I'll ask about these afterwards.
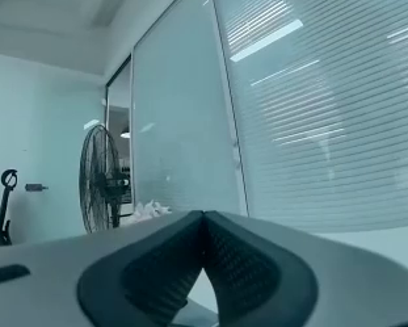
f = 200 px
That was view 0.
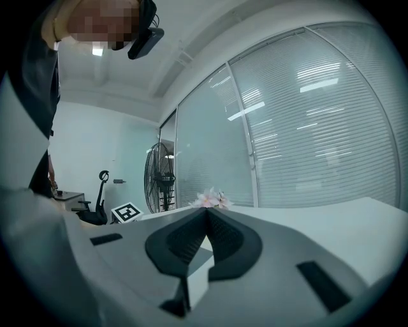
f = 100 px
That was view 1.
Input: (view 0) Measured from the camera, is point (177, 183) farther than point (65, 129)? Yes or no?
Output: no
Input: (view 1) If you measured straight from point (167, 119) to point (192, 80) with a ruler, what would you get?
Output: About 93cm.
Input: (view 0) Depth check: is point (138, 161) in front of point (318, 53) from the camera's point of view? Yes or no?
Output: no
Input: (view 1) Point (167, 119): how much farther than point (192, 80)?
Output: Approximately 57cm.
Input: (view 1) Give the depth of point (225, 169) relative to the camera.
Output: It's about 79cm away.
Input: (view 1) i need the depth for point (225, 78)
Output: About 86cm from the camera.
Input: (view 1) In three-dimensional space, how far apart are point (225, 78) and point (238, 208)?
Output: I get 127cm.
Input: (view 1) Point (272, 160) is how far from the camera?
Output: Looks like 55cm.
